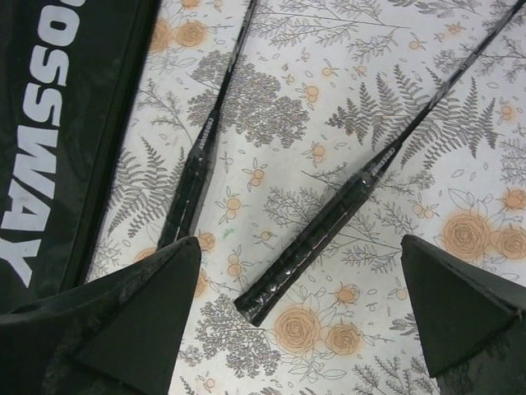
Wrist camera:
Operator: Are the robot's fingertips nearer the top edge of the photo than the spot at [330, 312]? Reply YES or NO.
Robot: YES
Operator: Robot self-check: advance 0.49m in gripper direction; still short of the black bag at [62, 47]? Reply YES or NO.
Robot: NO
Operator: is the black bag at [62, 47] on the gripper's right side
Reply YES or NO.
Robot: NO
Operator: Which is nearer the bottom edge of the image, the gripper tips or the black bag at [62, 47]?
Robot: the gripper tips
